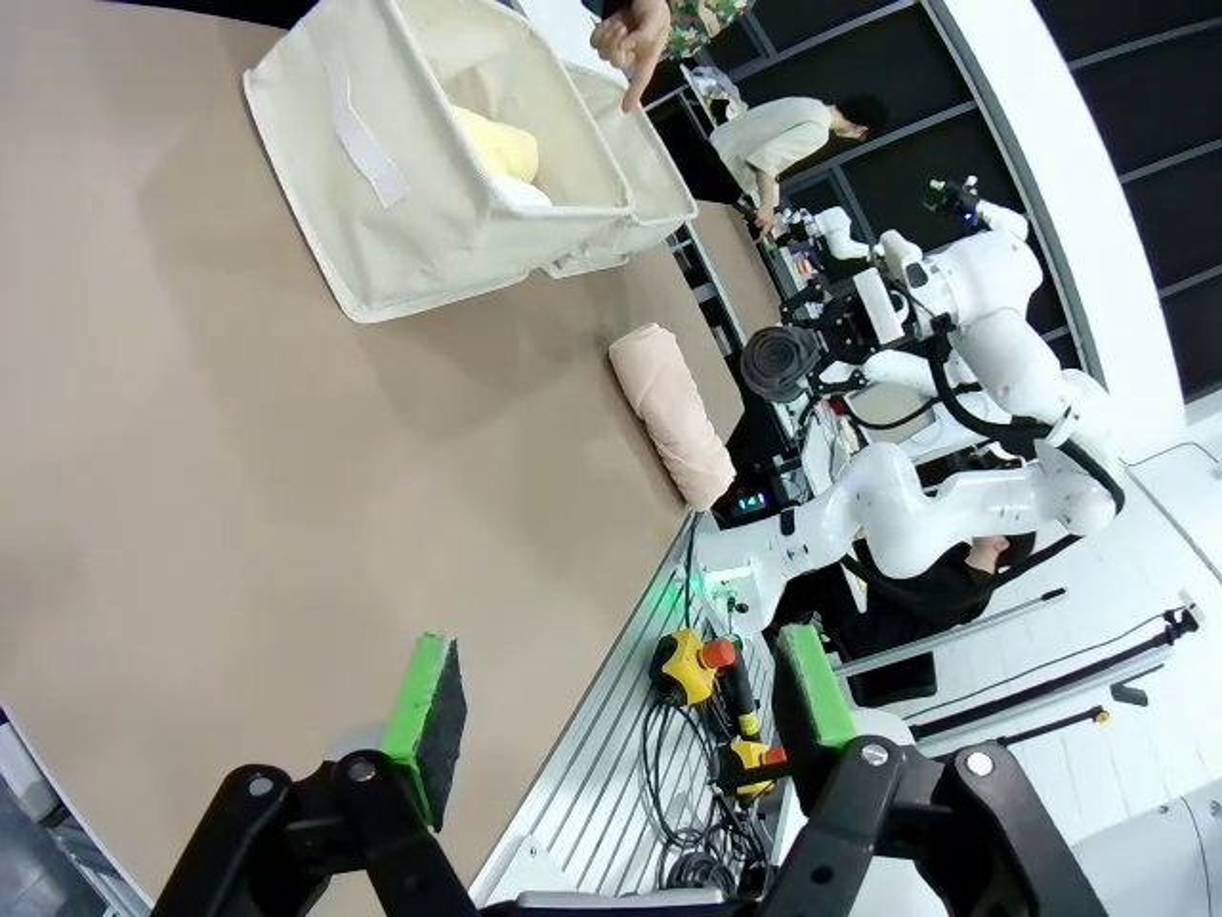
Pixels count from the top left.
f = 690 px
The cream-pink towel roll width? 6.9 centimetres
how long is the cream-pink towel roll 21.5 centimetres
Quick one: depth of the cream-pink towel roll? 74.4 centimetres
